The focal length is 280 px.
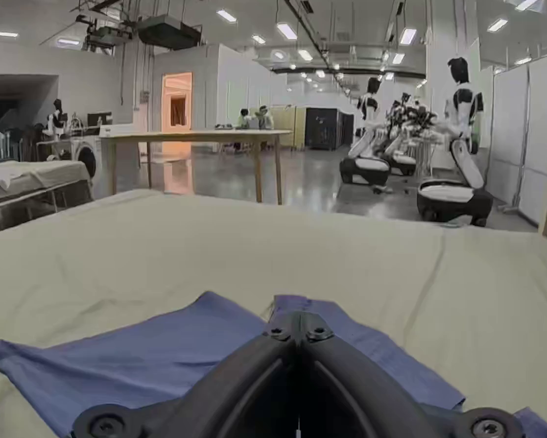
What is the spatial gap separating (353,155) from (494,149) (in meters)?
2.089

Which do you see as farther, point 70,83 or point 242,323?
point 70,83

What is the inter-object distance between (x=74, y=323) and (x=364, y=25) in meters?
9.571

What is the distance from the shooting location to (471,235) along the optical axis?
2.681 ft

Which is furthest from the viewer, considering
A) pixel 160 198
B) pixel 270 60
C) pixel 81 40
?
pixel 270 60

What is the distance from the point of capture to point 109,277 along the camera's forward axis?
58.0 cm

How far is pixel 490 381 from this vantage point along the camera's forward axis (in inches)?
10.91

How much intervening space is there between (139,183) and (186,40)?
5.474 metres

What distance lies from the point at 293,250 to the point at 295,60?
8547mm

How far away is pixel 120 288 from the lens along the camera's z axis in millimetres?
540

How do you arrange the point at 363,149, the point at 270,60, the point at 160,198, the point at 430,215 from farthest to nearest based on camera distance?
the point at 270,60 → the point at 363,149 → the point at 430,215 → the point at 160,198

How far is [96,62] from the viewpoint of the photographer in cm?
601.8

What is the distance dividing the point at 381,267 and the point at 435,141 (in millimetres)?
3317

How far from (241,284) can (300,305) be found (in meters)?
0.151

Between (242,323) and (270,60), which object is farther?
(270,60)

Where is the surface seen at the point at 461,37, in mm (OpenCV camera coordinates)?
(3809, -3717, 3998)

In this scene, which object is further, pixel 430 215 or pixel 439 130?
pixel 430 215

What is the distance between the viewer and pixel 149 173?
307.8cm

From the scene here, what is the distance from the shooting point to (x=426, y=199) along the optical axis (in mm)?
2229

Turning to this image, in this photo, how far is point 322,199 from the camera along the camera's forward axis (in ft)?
10.494

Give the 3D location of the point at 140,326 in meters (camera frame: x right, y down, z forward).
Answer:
(-0.233, 0.188, 0.431)

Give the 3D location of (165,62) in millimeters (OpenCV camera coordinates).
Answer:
(-3306, -4490, 6980)

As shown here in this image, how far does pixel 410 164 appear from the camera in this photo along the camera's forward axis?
14.224ft
